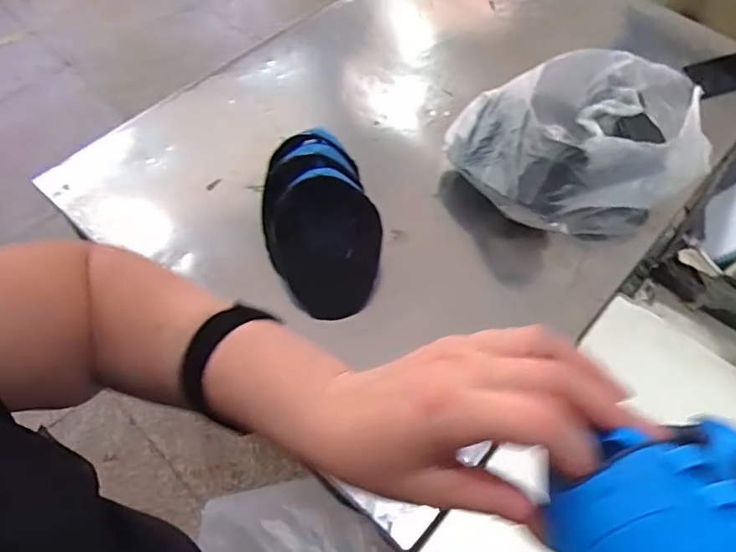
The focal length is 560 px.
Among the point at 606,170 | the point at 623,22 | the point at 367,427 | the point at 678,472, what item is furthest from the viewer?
the point at 623,22

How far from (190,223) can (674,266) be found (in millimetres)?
733

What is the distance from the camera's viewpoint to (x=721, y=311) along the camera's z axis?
0.770m

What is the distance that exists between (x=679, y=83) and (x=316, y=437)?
85.2cm

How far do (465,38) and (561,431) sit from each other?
3.989ft

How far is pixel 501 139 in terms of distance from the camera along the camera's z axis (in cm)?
80.6

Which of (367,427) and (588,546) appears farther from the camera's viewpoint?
(367,427)

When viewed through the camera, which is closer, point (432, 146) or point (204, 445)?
point (432, 146)

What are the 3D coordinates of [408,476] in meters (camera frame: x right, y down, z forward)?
(0.018, 0.091, 0.257)

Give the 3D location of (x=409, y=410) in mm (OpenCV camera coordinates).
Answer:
(18, 59, 249)

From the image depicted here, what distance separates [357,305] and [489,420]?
0.572m

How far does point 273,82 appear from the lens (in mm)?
1049

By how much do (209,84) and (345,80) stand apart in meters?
0.252

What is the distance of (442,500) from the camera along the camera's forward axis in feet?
0.851

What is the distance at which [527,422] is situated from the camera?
22.5 cm

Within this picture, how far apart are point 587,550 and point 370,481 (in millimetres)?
99

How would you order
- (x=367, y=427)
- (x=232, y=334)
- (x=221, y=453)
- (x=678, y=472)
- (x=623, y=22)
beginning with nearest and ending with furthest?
(x=678, y=472) → (x=367, y=427) → (x=232, y=334) → (x=623, y=22) → (x=221, y=453)

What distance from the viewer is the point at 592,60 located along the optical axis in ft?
2.835

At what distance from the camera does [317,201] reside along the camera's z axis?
0.787 metres

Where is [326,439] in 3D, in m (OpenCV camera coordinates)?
(-0.021, 0.081, 0.278)

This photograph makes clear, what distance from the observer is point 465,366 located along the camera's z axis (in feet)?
0.839

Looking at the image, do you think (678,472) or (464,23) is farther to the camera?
(464,23)

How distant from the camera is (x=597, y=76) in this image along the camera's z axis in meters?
0.866
